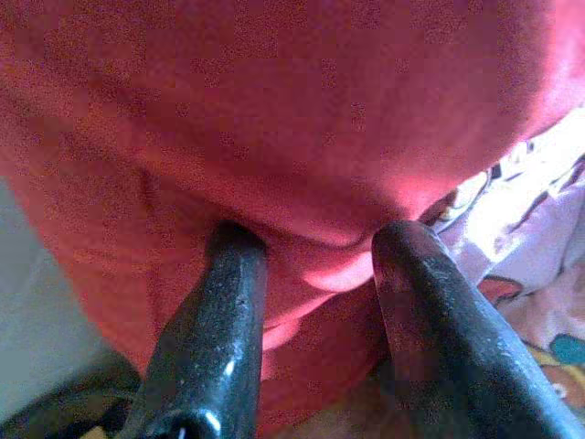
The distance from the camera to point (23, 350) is 34.5 centimeters.
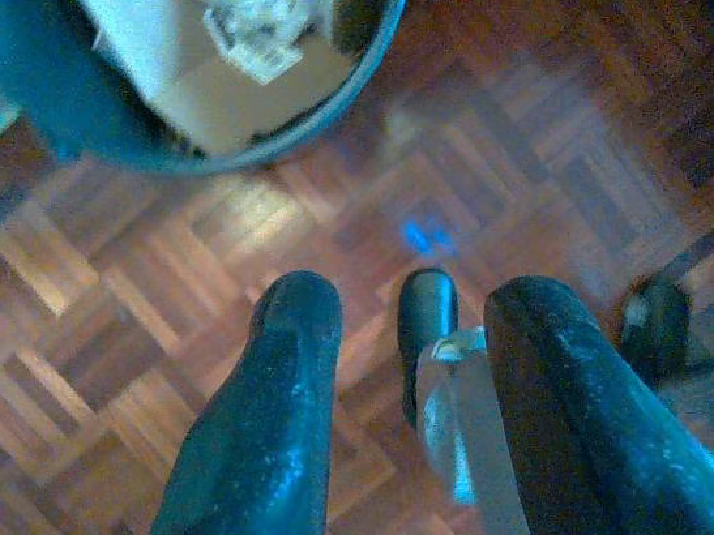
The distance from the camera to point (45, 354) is 64.8 centimeters.
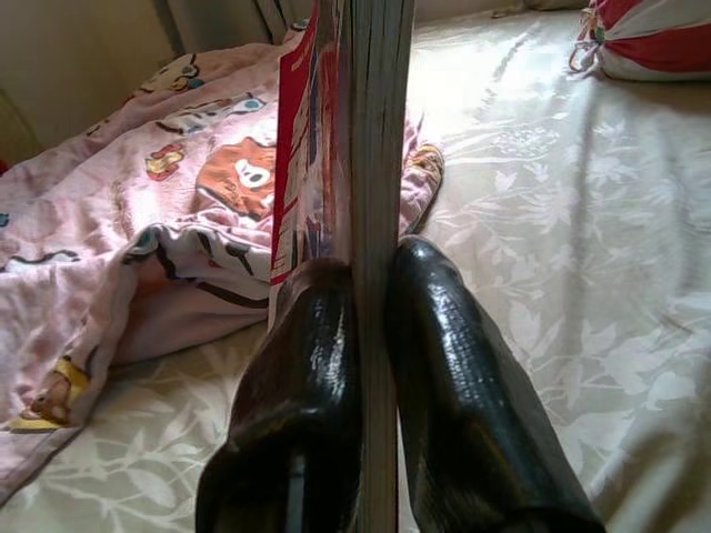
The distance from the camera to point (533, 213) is 44.5 centimeters.
